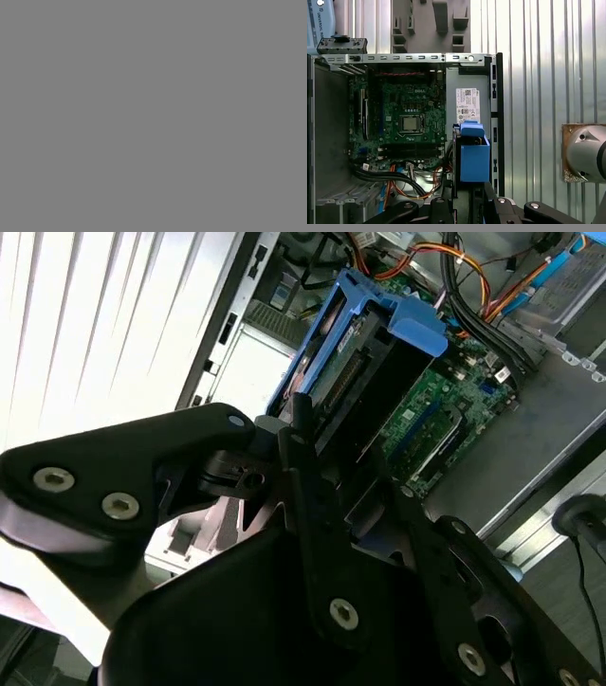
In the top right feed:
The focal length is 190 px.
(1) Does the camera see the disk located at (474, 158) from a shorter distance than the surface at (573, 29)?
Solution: yes
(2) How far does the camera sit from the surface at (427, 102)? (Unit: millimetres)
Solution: That's 474 mm.
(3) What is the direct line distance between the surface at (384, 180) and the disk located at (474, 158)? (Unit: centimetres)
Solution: It's about 34.4 cm.
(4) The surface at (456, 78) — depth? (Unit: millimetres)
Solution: It's 337 mm away.
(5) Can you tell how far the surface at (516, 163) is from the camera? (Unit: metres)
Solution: 0.499 m, roughly.
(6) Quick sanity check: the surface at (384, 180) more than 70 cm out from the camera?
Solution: no
